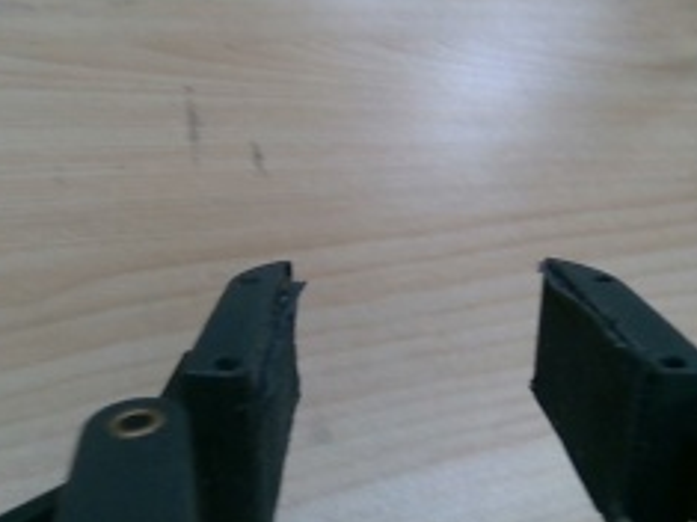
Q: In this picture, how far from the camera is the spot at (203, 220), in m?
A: 0.202 meters.
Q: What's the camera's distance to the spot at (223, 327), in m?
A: 0.082 meters.
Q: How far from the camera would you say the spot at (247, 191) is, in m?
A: 0.213 meters.
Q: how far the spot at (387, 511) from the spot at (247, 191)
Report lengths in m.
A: 0.110 meters.
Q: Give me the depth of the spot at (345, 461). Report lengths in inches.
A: 6.4 inches.
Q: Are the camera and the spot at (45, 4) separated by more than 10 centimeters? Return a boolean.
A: True
